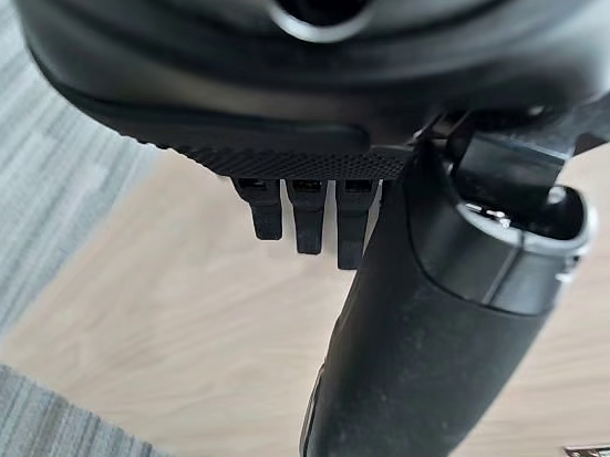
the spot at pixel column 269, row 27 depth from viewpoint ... 5.1 cm
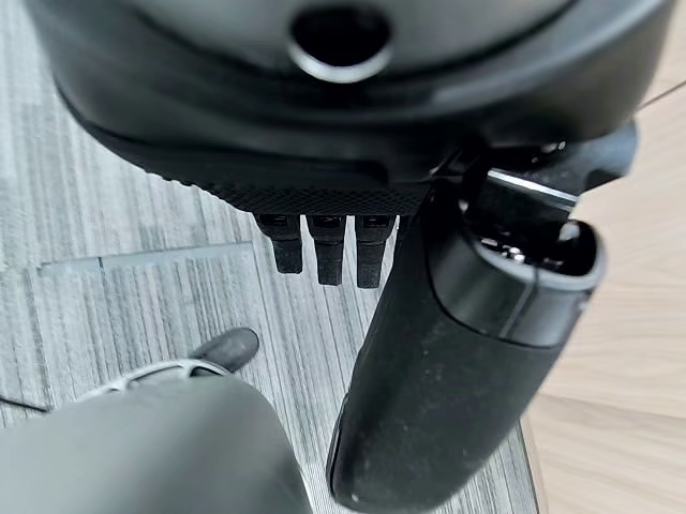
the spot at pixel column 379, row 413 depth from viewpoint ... 7.2 cm
